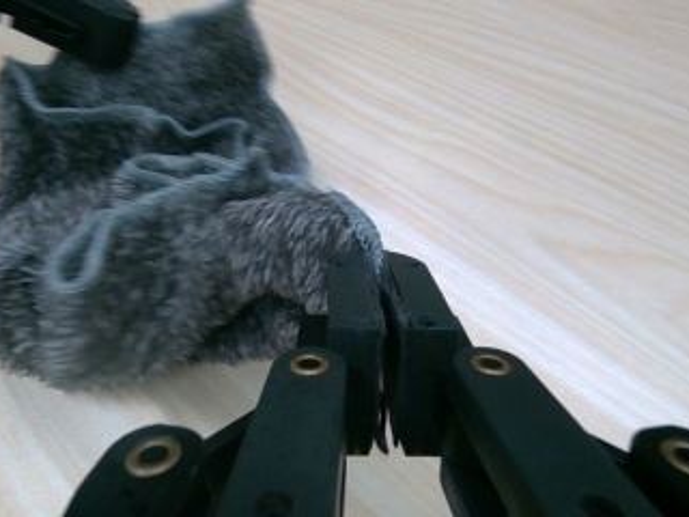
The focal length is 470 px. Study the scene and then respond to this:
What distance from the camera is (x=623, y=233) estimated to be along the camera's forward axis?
0.214 metres

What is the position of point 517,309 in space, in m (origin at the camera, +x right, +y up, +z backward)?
(0.072, -0.021, -0.196)

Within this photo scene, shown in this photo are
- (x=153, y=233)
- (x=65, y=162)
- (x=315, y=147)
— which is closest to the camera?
(x=153, y=233)

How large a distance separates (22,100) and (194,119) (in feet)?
0.202

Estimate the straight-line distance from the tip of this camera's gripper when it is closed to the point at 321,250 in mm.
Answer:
23

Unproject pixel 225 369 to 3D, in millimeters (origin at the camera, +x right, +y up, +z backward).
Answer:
(-48, -44, -185)

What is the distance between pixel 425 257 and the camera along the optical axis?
21.0 cm

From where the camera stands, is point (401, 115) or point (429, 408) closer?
point (429, 408)

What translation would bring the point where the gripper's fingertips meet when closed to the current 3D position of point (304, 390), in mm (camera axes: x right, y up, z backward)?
(-12, -12, 48)

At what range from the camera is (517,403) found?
6.3cm

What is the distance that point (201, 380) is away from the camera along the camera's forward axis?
18.3 cm

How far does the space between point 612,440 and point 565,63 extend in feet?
0.695

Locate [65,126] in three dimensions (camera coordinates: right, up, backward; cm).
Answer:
(-10.4, 4.9, -17.1)

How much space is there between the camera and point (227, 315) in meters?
0.167

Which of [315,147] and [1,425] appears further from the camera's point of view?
[315,147]

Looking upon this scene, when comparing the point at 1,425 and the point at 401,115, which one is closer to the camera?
the point at 1,425

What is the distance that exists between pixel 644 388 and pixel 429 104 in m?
0.171

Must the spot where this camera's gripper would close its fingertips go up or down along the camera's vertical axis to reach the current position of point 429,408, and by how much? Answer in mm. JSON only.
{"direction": "down", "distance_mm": 19}

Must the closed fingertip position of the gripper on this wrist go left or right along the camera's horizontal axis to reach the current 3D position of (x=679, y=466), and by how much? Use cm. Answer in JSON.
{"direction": "right", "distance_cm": 3.3}

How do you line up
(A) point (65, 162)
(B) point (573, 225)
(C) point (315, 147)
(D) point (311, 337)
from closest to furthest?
(D) point (311, 337)
(A) point (65, 162)
(B) point (573, 225)
(C) point (315, 147)

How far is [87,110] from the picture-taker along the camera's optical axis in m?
0.173

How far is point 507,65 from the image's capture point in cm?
27.6

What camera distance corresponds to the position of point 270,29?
302 millimetres

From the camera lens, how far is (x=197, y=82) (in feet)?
0.624

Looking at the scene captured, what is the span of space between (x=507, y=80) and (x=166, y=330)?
22.8 centimetres

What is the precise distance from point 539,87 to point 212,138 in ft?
0.615

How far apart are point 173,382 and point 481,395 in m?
0.149
